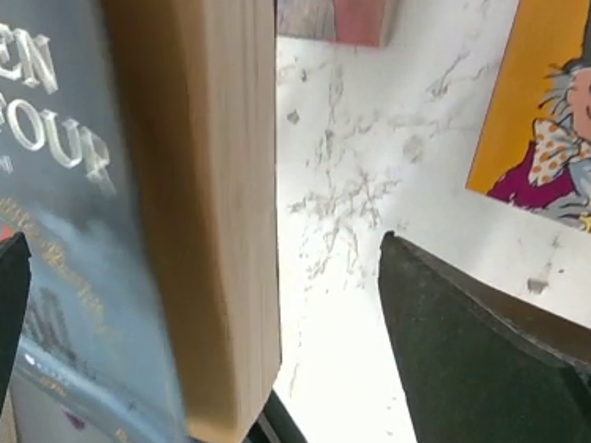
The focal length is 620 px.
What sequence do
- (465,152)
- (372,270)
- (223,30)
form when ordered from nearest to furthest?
1. (223,30)
2. (465,152)
3. (372,270)

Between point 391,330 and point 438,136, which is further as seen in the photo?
point 438,136

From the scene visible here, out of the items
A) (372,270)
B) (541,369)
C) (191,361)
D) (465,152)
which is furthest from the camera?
(372,270)

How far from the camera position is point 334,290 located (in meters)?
0.342

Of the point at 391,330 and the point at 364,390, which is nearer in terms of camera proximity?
the point at 391,330

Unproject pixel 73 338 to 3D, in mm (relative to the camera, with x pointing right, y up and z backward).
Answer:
(-70, -37, -191)

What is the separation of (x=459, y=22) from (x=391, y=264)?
7.14 inches

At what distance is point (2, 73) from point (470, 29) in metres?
0.214

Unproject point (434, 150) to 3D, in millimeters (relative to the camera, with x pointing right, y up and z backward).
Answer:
(64, 34, -296)

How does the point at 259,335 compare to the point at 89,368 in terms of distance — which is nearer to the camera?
the point at 259,335

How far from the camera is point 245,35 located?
0.125m

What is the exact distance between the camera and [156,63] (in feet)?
0.382

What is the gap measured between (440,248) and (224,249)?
0.169 meters

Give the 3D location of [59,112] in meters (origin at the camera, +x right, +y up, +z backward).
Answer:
(-0.052, 0.024, -0.130)

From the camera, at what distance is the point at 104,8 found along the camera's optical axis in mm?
114

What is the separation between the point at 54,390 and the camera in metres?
0.228

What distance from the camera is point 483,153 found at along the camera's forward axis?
0.261 m

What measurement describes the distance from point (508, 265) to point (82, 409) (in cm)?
17.6

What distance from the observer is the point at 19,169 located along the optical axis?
0.501 ft

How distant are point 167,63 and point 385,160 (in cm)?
21.4

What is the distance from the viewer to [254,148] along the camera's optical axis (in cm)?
14.4

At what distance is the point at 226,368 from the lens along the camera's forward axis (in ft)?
0.550
